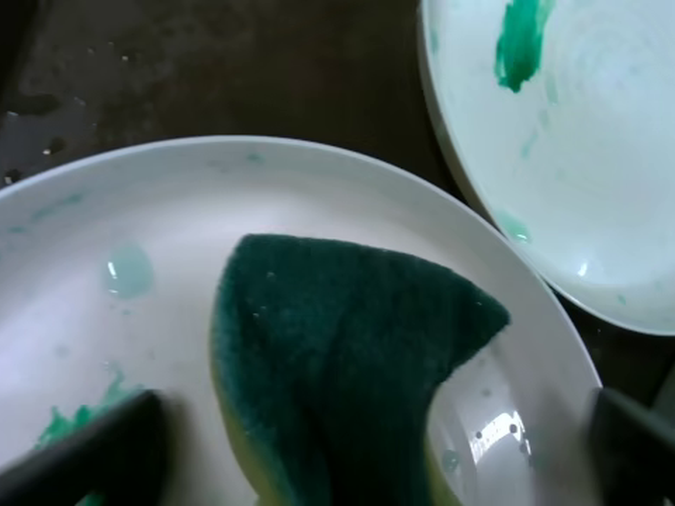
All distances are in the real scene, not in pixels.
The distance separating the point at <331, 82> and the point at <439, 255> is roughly 64 millimeters.
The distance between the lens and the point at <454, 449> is 127 millimeters.
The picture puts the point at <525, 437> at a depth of 132 millimeters.
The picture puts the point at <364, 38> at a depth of 151 millimeters.
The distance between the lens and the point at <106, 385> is 102 millimeters.
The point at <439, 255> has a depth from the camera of 125 millimeters.
